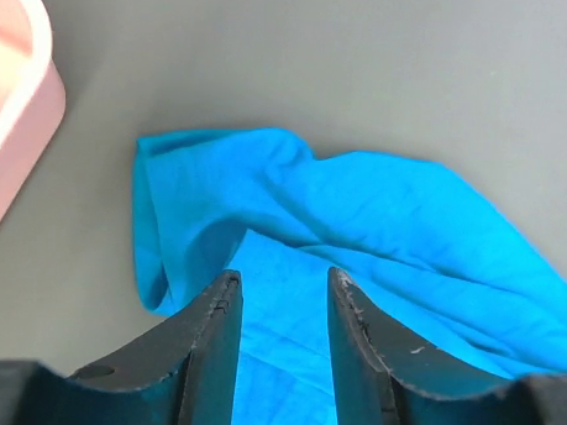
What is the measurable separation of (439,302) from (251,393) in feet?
0.352

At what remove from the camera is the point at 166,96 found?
240mm

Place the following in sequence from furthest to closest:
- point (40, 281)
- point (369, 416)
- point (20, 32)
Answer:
point (40, 281) > point (20, 32) > point (369, 416)

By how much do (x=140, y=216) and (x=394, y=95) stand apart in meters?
0.152

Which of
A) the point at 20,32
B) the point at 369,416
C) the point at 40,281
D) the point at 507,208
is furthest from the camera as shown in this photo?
the point at 507,208

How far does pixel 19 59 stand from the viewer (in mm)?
221

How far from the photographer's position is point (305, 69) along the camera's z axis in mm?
257

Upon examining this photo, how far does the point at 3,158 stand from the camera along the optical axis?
16.9cm

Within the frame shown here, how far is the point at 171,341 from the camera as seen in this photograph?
8.9 centimetres

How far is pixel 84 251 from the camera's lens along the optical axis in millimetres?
230

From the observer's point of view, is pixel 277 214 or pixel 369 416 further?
pixel 277 214

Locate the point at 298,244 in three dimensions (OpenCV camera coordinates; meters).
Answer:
(0.007, 0.016, 0.245)

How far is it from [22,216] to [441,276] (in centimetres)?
21.2

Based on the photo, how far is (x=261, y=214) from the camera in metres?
0.240

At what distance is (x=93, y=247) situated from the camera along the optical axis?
23.1 centimetres

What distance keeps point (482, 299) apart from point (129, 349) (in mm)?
219

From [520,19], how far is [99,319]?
29.2 centimetres

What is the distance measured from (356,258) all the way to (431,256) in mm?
47

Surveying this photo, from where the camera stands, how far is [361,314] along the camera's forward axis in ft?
0.340

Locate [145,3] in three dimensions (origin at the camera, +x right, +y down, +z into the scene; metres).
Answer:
(-0.068, -0.103, 0.238)

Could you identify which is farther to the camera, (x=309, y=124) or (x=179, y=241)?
(x=309, y=124)

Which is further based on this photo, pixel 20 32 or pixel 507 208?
pixel 507 208

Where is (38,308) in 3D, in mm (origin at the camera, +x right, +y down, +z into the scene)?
(-116, 45, 225)
